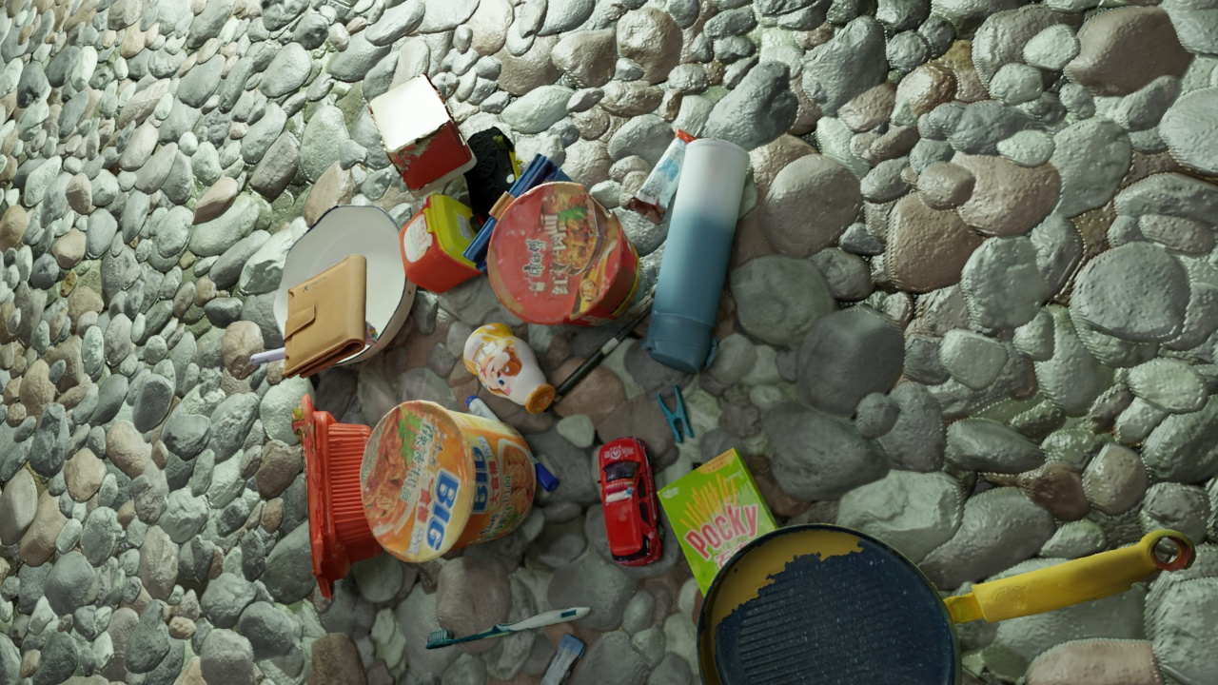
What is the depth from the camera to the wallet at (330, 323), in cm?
98.1
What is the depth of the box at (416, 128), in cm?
100.1
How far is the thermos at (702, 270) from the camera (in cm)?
83.7
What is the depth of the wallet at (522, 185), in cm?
91.4
